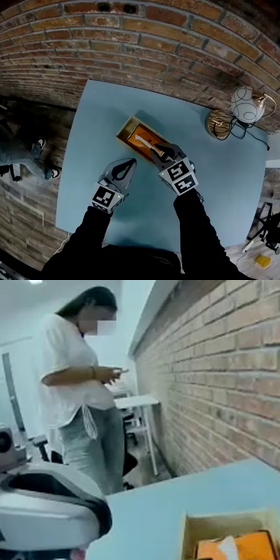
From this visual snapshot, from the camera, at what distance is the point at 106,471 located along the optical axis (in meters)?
1.091

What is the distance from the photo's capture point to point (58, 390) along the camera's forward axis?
3.167 ft

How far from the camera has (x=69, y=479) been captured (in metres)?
0.165

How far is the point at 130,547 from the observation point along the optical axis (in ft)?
1.011

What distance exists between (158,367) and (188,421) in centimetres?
82.9

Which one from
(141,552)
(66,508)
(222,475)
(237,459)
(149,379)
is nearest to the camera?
(66,508)

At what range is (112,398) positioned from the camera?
1.146 meters

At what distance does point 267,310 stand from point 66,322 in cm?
85.4

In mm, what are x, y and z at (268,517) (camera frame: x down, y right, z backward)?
(123, 155, -201)

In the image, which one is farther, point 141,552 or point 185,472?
point 185,472

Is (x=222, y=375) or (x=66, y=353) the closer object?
(x=222, y=375)

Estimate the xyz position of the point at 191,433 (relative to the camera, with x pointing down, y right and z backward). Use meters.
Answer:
(0.072, 0.281, -1.135)

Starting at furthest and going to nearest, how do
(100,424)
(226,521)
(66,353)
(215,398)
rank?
(100,424), (66,353), (215,398), (226,521)

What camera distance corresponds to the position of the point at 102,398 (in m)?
1.067

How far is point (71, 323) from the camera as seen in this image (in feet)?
3.247

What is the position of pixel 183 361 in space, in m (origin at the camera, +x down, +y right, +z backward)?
(-0.316, 0.216, -1.101)

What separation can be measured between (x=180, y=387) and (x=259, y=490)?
0.928 m

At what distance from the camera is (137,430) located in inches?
80.43

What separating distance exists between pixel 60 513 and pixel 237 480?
1.327 ft

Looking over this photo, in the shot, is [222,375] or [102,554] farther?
[222,375]

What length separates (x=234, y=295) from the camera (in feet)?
1.736

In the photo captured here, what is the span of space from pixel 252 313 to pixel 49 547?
59.1 cm

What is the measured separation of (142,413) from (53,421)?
1.205 meters
